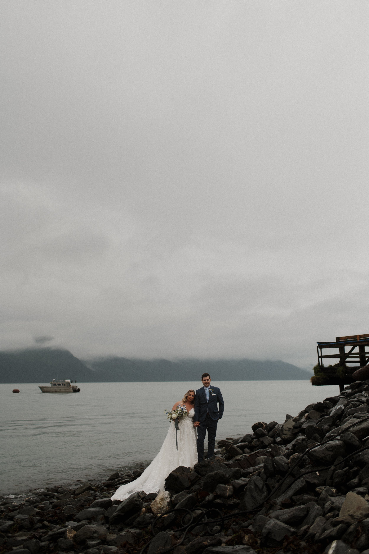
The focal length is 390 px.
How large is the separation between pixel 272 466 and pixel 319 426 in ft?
12.7

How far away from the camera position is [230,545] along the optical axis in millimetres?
7379

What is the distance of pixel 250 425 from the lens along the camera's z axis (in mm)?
44344

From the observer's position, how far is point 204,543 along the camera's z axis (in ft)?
25.3

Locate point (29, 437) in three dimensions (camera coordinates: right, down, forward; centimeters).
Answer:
(-1652, 1719, 4125)

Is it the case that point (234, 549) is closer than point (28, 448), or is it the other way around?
point (234, 549)

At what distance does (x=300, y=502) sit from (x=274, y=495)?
0.93 metres

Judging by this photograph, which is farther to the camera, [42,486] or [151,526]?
[42,486]

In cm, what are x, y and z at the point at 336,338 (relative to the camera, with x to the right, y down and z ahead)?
(998, 407, 2544)

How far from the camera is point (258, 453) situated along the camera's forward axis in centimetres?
1442

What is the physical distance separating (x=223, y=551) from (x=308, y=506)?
1.95m

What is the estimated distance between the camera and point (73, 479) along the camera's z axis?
71.3 feet

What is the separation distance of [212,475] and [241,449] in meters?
8.29

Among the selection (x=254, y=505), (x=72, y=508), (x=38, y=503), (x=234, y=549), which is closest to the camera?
(x=234, y=549)

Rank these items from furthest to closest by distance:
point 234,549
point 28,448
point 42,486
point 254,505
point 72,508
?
point 28,448 → point 42,486 → point 72,508 → point 254,505 → point 234,549

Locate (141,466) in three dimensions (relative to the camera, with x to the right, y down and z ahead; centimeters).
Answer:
(-265, 1181, 2400)

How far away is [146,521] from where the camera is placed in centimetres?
1040

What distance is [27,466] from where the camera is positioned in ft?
86.8

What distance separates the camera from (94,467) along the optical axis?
24719 millimetres

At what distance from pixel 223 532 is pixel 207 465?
4147 millimetres

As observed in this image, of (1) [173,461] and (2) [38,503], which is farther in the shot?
(2) [38,503]

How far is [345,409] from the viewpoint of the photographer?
13.6 m

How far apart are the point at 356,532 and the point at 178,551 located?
3531 millimetres
